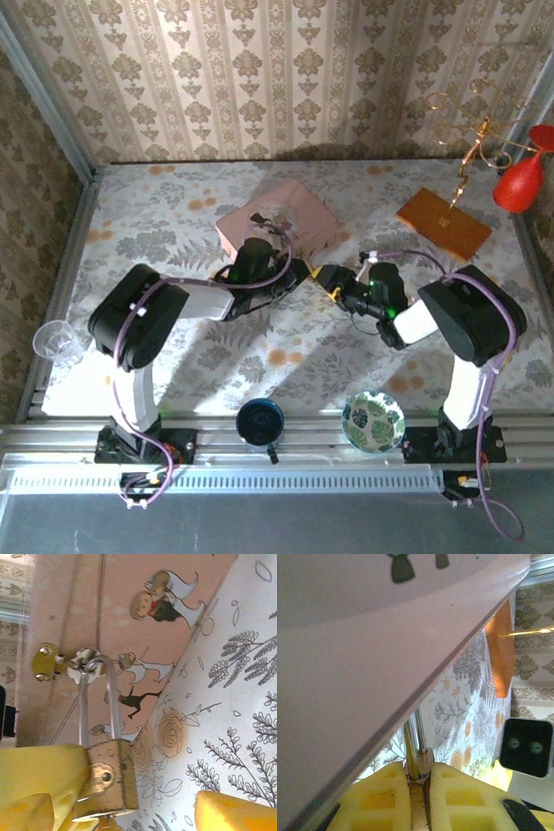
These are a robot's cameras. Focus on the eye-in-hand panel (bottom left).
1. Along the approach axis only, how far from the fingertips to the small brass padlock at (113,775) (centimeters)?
About 0.5 centimeters
